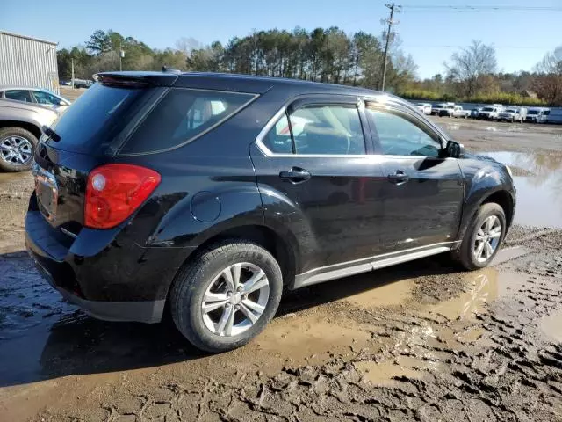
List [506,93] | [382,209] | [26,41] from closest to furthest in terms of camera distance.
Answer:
[382,209], [26,41], [506,93]

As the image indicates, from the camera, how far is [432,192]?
414 centimetres

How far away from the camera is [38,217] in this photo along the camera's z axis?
3332 mm

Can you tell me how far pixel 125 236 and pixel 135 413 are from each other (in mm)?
972

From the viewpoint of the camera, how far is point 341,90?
12.3 ft

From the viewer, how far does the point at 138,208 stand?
2.67 m

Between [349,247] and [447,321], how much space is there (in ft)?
3.51

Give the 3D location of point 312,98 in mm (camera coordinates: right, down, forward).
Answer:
(234, -849, 3527)

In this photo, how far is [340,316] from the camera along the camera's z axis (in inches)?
151

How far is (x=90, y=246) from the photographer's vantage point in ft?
8.70

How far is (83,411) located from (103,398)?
13cm

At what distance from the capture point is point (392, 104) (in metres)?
4.04

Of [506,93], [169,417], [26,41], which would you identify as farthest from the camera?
[506,93]

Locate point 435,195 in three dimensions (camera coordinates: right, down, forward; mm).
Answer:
(1384, -137, 4188)

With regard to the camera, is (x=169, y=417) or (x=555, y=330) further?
(x=555, y=330)

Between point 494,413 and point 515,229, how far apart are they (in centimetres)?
470

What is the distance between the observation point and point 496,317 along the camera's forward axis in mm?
3971

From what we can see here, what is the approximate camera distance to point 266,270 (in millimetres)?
3182

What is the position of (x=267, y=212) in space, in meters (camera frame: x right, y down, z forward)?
(-0.09, 0.01, 3.07)

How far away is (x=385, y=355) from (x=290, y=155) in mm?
1546

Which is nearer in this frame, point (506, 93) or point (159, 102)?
point (159, 102)

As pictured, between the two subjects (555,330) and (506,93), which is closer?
(555,330)

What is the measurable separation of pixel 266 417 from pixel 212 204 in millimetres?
1253
